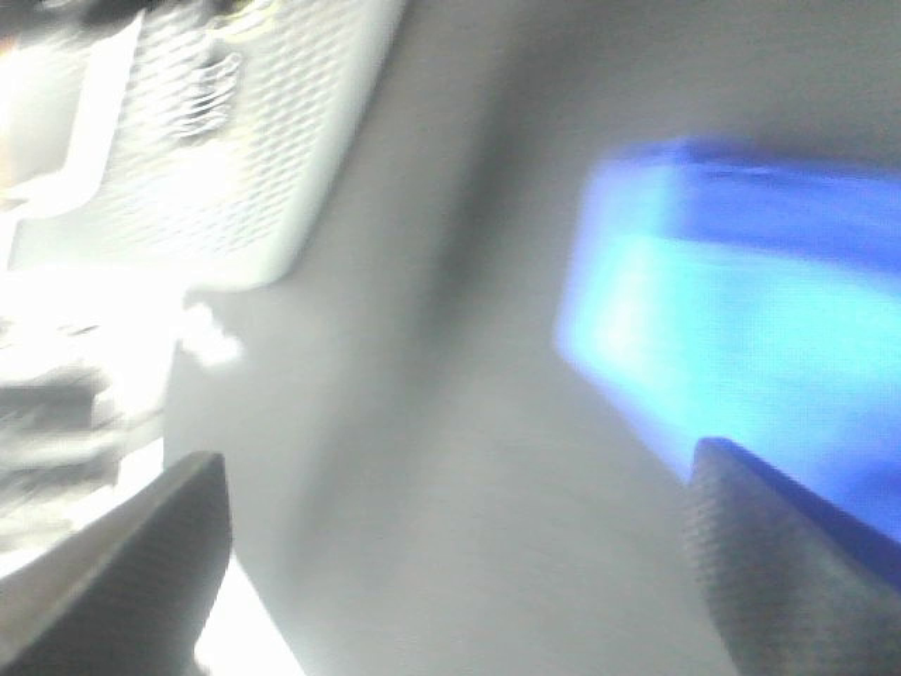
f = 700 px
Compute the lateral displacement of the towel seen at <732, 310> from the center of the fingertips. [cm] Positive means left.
-10.5
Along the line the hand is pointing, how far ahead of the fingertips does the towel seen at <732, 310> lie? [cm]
13.7
